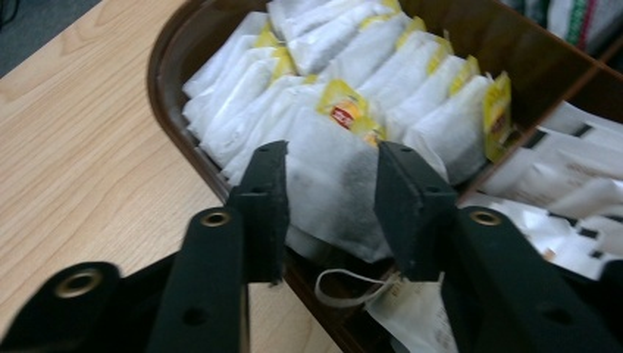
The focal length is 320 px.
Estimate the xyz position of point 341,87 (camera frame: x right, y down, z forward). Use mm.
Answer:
(13, -37, 134)

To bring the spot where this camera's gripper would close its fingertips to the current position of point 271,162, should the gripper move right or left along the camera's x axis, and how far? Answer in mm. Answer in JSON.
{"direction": "left", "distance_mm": 22}

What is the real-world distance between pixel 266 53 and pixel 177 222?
0.097 metres

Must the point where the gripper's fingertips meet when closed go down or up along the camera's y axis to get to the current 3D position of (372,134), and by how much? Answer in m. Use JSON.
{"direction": "up", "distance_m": 0.019}

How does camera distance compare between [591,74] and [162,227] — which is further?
[162,227]

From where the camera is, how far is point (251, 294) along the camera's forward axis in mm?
150

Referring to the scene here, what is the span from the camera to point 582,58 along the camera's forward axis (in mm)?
111

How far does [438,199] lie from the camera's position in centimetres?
7.5

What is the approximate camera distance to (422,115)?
0.130 metres

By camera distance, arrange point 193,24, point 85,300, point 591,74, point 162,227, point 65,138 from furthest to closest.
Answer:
point 65,138 > point 162,227 > point 193,24 > point 591,74 > point 85,300

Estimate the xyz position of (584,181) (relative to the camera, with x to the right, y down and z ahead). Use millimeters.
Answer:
(90, 2, 105)

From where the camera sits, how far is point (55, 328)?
5.0 cm

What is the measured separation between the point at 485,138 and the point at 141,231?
174 millimetres

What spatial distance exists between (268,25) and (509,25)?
0.104 m

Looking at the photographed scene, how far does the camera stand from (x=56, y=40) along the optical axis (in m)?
0.220

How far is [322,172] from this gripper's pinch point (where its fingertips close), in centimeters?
1.3

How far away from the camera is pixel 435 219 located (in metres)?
0.077

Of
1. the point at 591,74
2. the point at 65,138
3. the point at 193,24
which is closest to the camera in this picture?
the point at 591,74

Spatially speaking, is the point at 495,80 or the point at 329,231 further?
the point at 495,80

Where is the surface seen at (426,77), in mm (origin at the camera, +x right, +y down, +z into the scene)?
(49, -43, 137)

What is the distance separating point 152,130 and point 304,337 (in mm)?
143

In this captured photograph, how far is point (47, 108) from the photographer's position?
20.3 cm

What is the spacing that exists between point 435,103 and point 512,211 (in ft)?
0.166

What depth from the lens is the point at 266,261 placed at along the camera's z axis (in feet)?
0.265

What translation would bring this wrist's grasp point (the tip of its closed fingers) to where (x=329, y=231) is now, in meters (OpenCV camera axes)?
(-0.003, 0.018, 0.006)

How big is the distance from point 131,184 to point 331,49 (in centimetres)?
13.1
